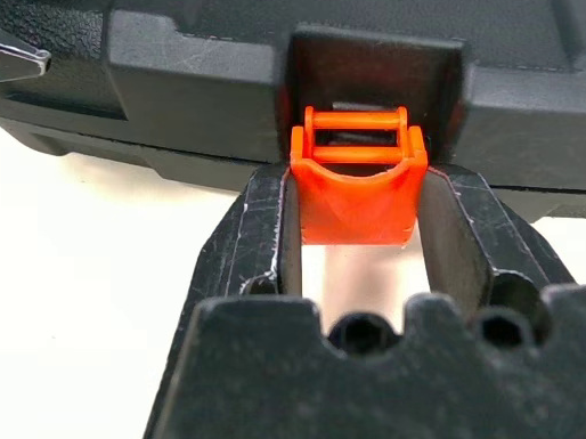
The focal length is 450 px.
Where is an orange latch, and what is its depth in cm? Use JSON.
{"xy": [343, 208], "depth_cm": 10.1}
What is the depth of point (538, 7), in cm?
9.7
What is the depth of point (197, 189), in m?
0.134
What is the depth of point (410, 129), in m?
0.102
